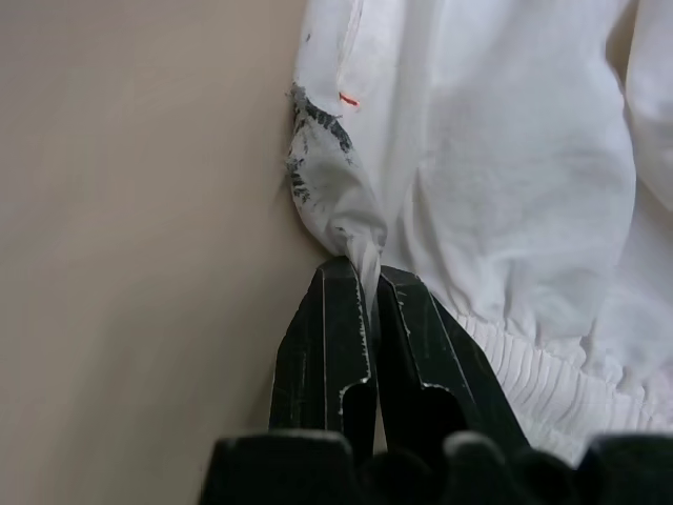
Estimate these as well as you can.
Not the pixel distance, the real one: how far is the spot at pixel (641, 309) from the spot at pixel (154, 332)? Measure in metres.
0.122m.

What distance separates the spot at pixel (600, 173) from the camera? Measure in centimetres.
10.1cm.

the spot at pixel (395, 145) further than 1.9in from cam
Yes.

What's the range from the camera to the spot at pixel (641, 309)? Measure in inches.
4.2in.

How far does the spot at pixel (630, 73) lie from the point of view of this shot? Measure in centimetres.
10.7cm.

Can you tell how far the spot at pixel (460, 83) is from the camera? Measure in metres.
0.106m.

